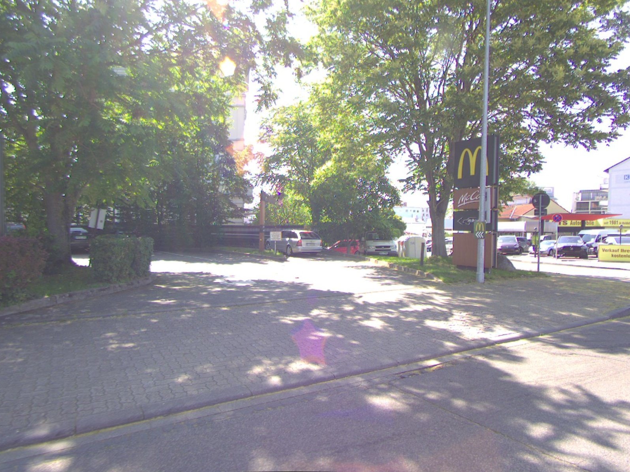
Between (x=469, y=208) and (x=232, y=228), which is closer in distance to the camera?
(x=469, y=208)

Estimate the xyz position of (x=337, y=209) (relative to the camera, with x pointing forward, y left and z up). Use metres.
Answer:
(23.74, -1.33, 1.57)

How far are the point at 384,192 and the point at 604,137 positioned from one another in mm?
12677

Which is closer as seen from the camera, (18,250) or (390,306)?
(18,250)

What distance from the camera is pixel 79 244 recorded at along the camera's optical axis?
61.8 feet

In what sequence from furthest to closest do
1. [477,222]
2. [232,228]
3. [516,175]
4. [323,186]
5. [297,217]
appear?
1. [297,217]
2. [232,228]
3. [323,186]
4. [516,175]
5. [477,222]

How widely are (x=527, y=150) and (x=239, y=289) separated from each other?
1379 cm

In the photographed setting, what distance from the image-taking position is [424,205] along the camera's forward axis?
1639cm

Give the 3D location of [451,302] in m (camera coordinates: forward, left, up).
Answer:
(8.29, -2.85, -1.34)

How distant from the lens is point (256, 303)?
763cm

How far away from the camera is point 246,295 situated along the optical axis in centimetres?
797

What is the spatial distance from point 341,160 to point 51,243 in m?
11.6

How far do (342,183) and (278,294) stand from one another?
15.8 meters

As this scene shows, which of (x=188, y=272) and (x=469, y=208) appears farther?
(x=469, y=208)

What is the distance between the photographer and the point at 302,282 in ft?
34.1

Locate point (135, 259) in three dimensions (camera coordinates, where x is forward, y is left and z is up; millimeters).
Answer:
(9443, 4494, -568)

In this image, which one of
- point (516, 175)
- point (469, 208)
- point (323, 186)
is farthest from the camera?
point (323, 186)

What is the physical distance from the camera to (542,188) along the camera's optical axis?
17.8 metres

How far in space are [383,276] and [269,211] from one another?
2020 cm

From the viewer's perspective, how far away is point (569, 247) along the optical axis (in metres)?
29.4

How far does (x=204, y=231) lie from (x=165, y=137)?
15.9 metres

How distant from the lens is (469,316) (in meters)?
7.23

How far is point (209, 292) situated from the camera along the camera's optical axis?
8.25 metres
